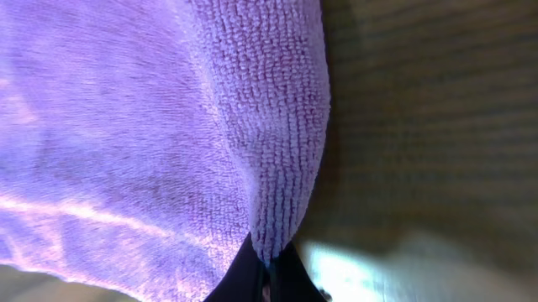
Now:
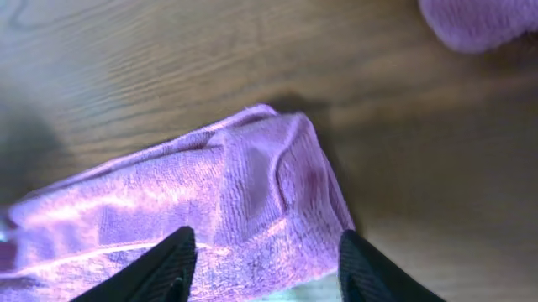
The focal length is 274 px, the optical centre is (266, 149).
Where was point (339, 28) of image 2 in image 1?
out of view
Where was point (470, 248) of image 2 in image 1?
out of view
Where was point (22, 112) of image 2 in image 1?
out of view
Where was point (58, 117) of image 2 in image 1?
out of view
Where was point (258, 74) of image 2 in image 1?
out of view
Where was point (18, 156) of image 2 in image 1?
out of view
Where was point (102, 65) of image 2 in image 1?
out of view
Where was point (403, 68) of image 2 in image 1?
out of view
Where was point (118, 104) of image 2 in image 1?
out of view
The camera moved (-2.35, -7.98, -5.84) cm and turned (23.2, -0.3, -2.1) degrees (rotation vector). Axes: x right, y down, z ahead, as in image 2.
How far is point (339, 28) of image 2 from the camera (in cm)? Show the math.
Same point in image 1: out of view, so can't triangulate
Estimated depth ≈ 18.1 cm
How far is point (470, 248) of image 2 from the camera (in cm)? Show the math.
Same point in image 1: out of view, so can't triangulate
Estimated depth ≈ 13.2 cm
